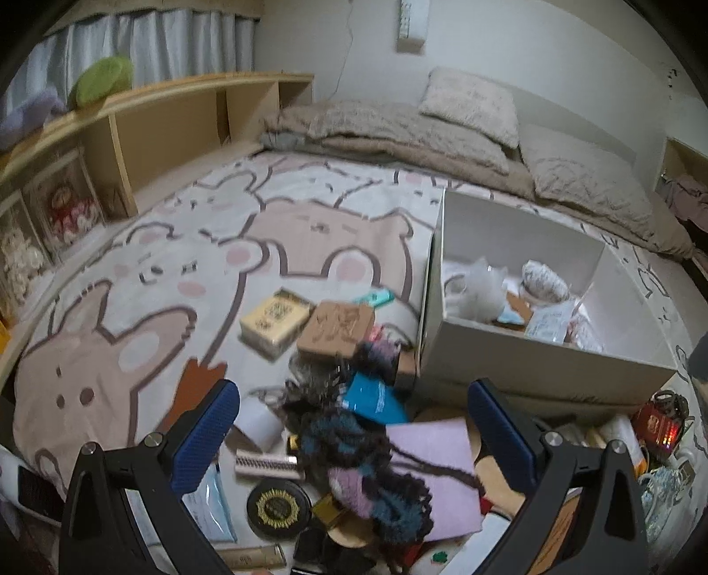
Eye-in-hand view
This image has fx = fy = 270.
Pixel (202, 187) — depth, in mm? 566 millimetres
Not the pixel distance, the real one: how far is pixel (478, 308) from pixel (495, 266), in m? 0.194 metres
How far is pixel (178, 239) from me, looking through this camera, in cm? 40.4 centimetres
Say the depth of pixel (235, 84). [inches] 23.2 inches
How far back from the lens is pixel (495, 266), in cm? 39.1 centimetres
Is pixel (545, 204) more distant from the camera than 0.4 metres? Yep
